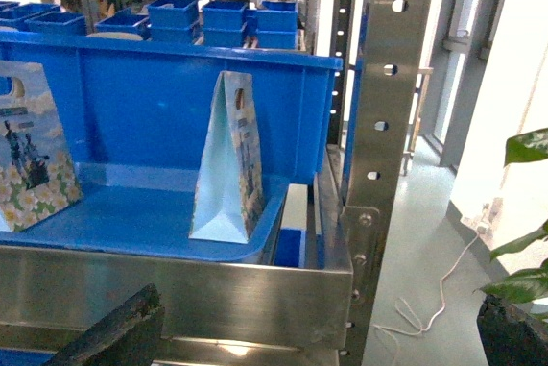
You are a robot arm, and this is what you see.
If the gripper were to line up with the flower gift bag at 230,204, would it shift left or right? Left, that's it.
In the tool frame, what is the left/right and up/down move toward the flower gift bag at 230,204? Go 0.064 m to the left and 0.100 m down.
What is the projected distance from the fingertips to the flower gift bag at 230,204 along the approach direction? Approx. 0.230 m.
